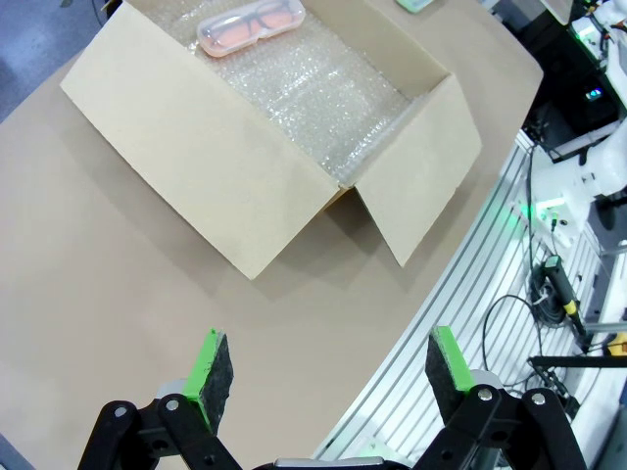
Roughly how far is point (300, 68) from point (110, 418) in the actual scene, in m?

0.481 m

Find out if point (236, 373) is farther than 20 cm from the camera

yes

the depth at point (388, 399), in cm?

57.4 cm

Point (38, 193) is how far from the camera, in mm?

338 mm

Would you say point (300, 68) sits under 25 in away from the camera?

yes

